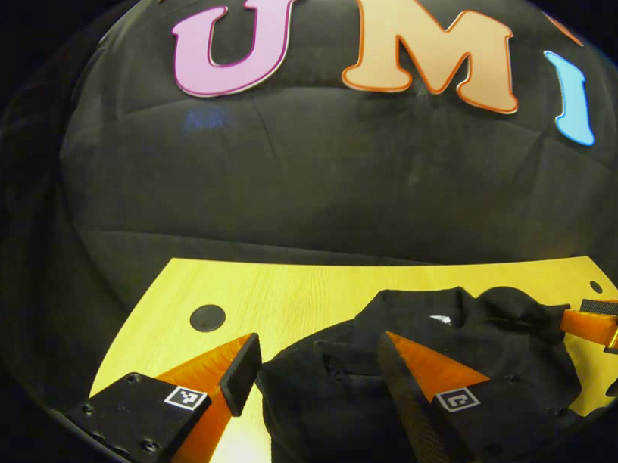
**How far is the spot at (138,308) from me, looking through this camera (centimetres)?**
approx. 26.6 centimetres

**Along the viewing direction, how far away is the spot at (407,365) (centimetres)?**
approx. 9.4 centimetres

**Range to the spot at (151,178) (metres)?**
approx. 0.423 metres

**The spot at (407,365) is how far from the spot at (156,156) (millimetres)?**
approx. 542 millimetres

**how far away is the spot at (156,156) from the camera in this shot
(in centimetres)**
approx. 40.2 centimetres

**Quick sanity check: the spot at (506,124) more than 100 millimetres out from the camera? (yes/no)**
yes

